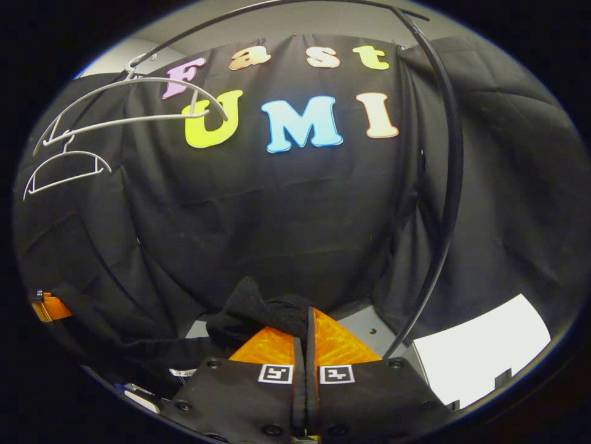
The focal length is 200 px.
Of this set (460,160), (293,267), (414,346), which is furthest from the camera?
(293,267)

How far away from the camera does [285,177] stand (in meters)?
0.892

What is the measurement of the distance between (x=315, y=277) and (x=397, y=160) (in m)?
0.837

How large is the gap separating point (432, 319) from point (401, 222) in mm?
615

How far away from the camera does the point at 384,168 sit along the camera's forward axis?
0.881 metres

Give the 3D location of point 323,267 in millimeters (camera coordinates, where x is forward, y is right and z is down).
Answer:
(1026, 150, 280)

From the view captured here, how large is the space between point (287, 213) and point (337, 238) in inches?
11.61

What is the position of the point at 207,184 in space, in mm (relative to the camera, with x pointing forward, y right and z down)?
(893, -438, -213)

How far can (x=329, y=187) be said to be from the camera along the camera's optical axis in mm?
906

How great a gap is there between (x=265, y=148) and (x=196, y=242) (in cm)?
66.4

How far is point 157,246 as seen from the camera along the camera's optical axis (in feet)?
3.231

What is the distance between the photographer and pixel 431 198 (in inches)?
29.69

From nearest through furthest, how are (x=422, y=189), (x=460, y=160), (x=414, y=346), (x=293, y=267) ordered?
1. (x=460, y=160)
2. (x=414, y=346)
3. (x=422, y=189)
4. (x=293, y=267)

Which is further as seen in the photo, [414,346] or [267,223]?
[267,223]

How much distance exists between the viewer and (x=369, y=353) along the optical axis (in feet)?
0.240

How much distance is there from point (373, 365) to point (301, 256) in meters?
0.953

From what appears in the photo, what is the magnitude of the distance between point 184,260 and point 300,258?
2.239 ft

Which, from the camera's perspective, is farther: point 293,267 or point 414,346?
point 293,267

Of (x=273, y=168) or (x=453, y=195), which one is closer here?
(x=453, y=195)

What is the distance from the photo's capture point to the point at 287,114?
805mm

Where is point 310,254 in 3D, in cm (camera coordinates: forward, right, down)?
(99.8, 7.7, 19.2)

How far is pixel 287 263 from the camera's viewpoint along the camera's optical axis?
1009 mm

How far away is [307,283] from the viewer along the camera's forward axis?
1.045 metres
